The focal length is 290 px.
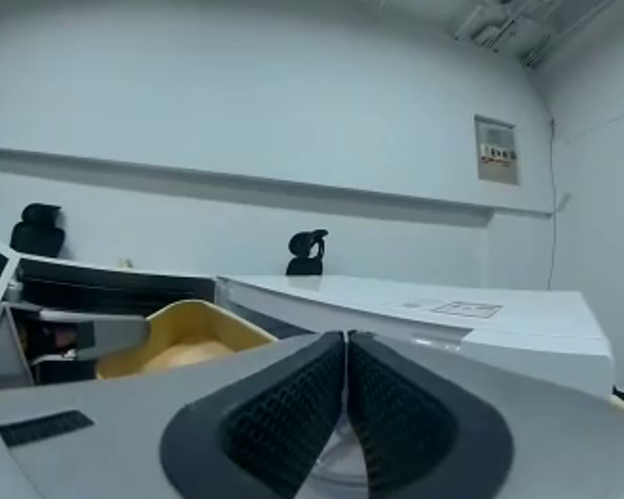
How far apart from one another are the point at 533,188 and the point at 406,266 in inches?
56.10

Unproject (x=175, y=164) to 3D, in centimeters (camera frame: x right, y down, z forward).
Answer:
(-88.6, -51.1, 170.5)

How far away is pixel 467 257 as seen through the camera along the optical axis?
2111 millimetres

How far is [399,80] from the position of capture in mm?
1863

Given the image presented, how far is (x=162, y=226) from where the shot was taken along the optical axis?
1.81 meters

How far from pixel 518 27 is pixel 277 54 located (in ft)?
7.22

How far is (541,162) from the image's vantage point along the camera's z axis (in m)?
2.07

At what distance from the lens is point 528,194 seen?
6.741 ft

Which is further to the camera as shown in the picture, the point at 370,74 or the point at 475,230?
the point at 475,230

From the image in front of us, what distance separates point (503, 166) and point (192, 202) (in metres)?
2.45

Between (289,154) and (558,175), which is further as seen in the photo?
(558,175)

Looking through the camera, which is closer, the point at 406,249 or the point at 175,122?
the point at 175,122

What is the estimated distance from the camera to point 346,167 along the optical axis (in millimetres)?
1840

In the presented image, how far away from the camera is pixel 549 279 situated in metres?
2.15

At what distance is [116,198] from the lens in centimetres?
176.1

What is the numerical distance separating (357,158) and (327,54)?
2.794ft

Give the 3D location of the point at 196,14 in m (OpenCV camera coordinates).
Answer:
(-0.952, -1.711, 1.646)
